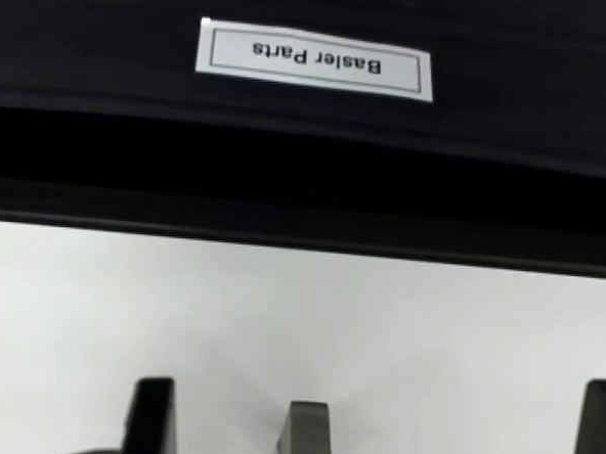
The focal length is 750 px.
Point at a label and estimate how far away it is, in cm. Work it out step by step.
Position in the image: (255, 52)
Edge pixels: (199, 44), (430, 74)
Size in the image = √((430 - 199)² + (74 - 44)²) = 233 px
True size ≈ 9.0 cm
Depth = focal length · true size / size in the image = 750 · 9.0 / 233 = 29.0 cm
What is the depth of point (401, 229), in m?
0.287
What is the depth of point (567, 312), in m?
0.277
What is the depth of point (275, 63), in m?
0.283
